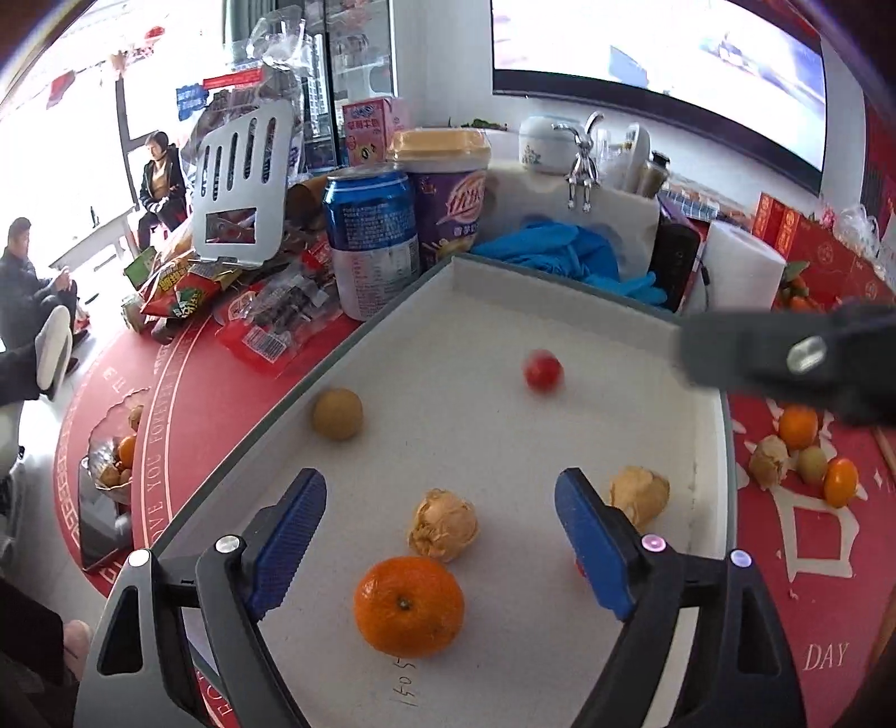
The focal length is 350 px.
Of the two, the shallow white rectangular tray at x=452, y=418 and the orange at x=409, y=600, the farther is the shallow white rectangular tray.
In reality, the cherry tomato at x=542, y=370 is 2.4 centimetres wide.
